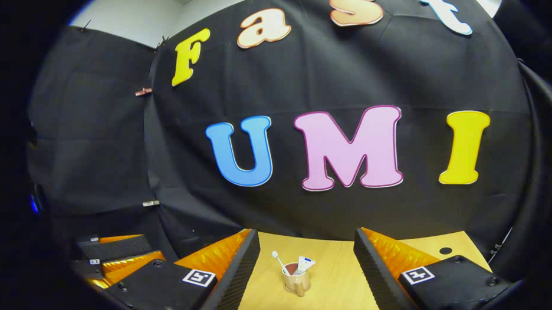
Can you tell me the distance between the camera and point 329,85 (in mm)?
588

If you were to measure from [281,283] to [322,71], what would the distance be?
0.867 metres

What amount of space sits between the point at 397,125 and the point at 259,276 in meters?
0.794

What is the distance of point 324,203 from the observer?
0.692m

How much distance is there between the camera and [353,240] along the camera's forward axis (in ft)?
2.337

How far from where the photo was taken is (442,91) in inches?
16.16

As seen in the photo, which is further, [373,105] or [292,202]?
[292,202]

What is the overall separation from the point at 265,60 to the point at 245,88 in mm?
149

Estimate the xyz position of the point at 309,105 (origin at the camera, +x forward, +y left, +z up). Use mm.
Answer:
(630, -113, 196)

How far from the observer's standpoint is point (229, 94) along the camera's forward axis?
75.2 cm

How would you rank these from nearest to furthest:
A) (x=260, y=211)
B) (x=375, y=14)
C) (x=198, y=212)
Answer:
(x=375, y=14)
(x=260, y=211)
(x=198, y=212)

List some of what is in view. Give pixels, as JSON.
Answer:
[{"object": "pale wooden counter", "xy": [338, 306]}, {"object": "toothpaste", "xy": [304, 265]}]

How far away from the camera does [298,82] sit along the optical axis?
631 millimetres

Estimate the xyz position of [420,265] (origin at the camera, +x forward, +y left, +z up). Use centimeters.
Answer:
(6.7, -7.9, -7.6)

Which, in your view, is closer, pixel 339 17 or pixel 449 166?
pixel 449 166

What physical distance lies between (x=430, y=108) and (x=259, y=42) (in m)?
0.714

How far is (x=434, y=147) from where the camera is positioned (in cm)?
46.9

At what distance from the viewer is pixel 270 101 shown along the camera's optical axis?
68.5 centimetres
